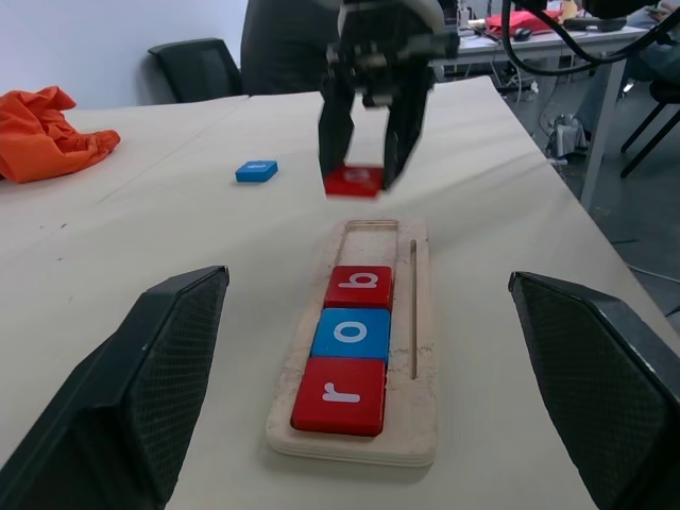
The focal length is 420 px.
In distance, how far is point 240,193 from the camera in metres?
0.356

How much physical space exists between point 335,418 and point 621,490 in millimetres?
90

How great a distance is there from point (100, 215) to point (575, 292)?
1.207 feet

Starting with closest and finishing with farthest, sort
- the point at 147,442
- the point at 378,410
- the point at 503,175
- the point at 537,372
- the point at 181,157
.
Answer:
the point at 147,442 → the point at 537,372 → the point at 378,410 → the point at 503,175 → the point at 181,157

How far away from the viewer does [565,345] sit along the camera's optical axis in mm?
79

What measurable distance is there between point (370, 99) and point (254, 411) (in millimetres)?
167

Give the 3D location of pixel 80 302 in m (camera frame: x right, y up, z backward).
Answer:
(-0.150, -0.025, -0.238)

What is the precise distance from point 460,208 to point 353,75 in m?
0.129

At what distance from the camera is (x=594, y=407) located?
0.232 ft

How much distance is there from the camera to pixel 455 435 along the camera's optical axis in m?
0.148

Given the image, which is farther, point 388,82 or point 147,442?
point 388,82

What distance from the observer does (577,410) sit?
0.076 metres

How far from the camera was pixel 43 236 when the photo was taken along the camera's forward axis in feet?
1.056

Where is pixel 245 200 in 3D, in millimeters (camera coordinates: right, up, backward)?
(-78, 48, -343)

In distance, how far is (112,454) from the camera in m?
0.058

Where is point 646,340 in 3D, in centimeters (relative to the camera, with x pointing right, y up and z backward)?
(4.8, -1.3, -6.5)

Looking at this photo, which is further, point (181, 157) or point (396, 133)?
point (181, 157)

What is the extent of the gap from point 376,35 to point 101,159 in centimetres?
41.9

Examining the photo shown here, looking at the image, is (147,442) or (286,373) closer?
(147,442)

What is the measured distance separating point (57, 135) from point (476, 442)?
1.649 feet

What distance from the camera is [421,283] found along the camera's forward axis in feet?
0.691

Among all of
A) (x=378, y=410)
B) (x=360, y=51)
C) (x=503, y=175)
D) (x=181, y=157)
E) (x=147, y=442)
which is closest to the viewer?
(x=147, y=442)

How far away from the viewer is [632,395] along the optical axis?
6.2 cm
